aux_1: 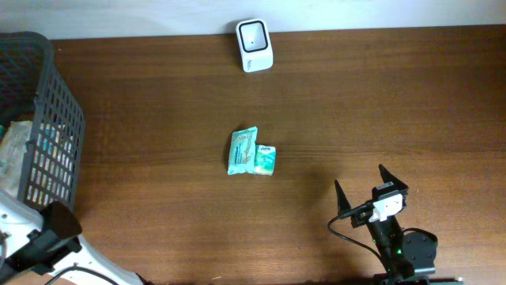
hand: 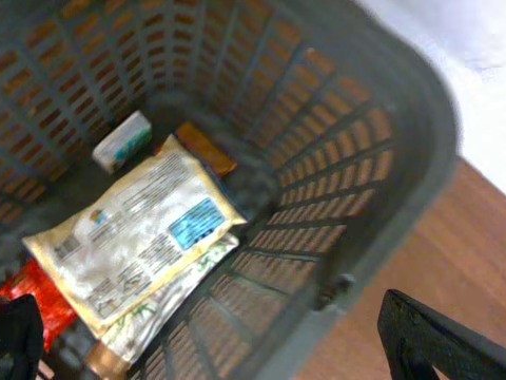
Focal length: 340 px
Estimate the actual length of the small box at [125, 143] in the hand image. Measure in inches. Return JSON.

{"result_in": 3.0}

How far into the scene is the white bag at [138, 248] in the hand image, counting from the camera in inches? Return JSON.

{"result_in": 14.8}

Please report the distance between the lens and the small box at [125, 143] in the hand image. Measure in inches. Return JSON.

{"result_in": 15.9}

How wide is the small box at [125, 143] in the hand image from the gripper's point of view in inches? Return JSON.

{"result_in": 1.5}

